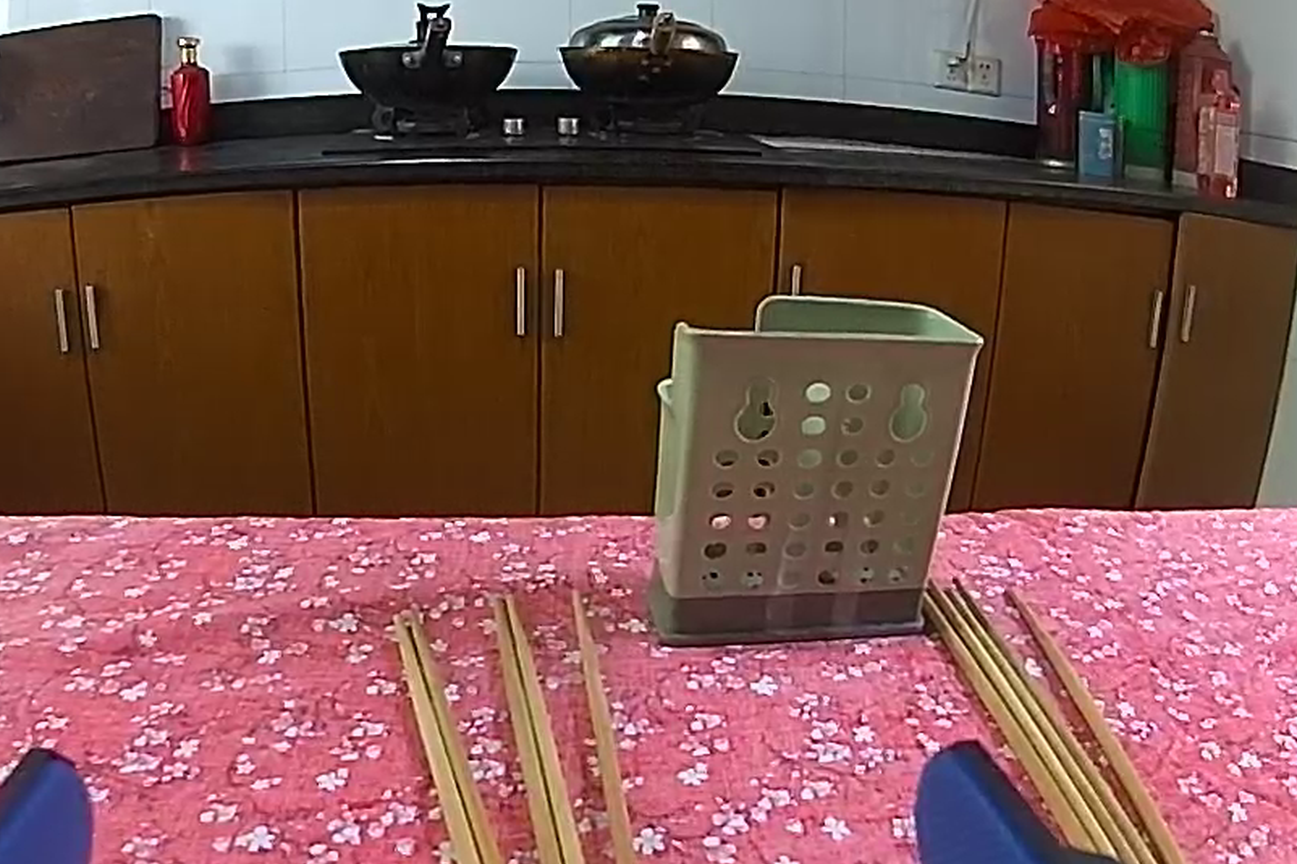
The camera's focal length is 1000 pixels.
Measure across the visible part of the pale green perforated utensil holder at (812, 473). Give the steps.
True size ≈ 14.5 cm
Opposite edges: (806, 638), (824, 299)
Apparent size = √((824 - 806)² + (638 - 299)²) = 339 px
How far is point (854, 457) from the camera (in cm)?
37.8
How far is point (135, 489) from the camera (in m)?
1.541
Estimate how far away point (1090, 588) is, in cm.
44.2
